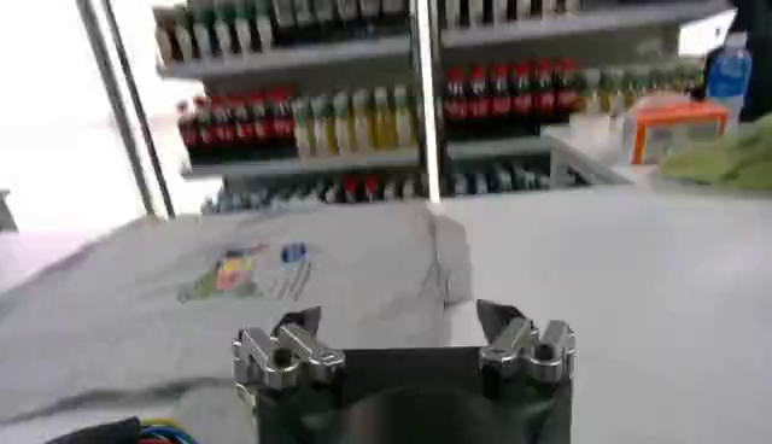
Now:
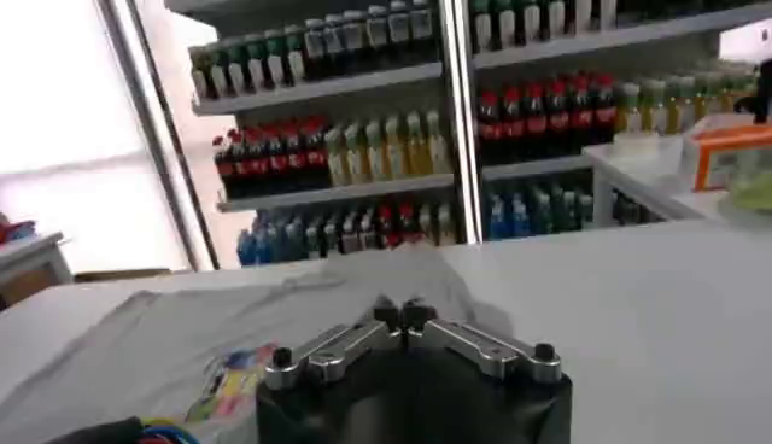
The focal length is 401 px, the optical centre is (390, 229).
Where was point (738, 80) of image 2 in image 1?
[691, 70]
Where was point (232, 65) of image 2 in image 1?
[197, 25]
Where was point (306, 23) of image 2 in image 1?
out of view
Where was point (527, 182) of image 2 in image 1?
[491, 162]
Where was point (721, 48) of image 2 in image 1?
[681, 41]
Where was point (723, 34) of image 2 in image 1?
[682, 28]
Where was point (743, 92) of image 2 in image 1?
[694, 82]
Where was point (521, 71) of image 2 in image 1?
[490, 53]
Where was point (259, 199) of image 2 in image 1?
[225, 168]
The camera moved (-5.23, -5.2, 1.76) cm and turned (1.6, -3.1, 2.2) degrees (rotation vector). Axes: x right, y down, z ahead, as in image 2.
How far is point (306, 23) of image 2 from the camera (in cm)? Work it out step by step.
Match in image 1: out of view, so can't triangulate
Depth by eye ≈ 132.6 cm
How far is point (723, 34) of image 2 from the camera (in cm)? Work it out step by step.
Match in image 1: (682, 28)
Lens distortion: small
Corrected for the turn = (682, 28) rotated by (-1.6, 3.1, -2.2) degrees = (704, 22)
Parallax in x = 704 - 723 = -19 px
Pixels from centre = 704 - 390 = 314 px
Depth = (focal length × move right - pixels from centre × move ahead) / parallax = (401 × (-5.23) - 314 × 1.76) / (-19) = (-2097.23 - 552.64) / (-19) = -2649.87 / (-19) = 139.5 cm
